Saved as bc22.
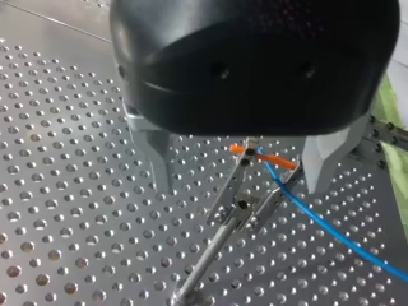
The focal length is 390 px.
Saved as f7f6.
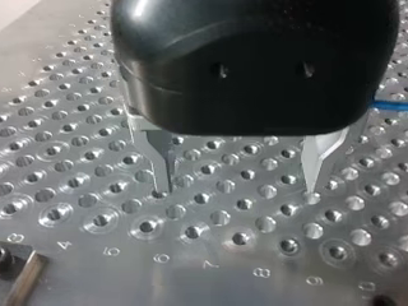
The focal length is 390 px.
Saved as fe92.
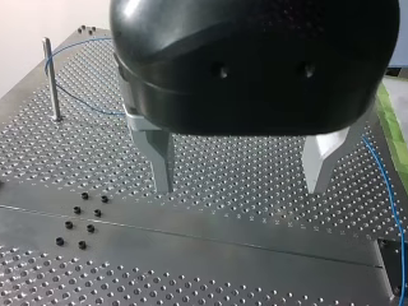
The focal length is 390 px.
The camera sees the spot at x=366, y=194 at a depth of 67 centimeters.
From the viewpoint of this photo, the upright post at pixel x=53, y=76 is 70 centimeters away.
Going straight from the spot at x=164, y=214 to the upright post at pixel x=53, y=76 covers 33 centimeters.
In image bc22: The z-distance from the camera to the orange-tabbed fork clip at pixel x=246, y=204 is 21 centimeters.
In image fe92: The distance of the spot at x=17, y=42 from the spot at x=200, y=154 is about 133 centimeters.
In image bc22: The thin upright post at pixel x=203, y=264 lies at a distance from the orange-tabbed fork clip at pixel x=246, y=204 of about 7 centimeters.
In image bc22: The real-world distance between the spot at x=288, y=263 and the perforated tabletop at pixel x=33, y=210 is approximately 22 centimeters.
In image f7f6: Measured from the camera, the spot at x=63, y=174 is 19 centimeters away.
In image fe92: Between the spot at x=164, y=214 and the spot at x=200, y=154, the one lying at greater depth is the spot at x=200, y=154.
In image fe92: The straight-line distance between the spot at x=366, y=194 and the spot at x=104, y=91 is 57 centimeters.
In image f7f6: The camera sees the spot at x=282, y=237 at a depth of 16 centimeters.
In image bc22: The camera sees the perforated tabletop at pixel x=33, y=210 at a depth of 31 centimeters.
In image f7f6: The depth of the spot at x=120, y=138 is 21 centimeters.
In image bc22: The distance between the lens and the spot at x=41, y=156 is 34 centimeters.
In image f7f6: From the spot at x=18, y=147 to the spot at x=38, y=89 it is 6 centimeters.
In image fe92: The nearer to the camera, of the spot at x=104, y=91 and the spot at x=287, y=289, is the spot at x=287, y=289.
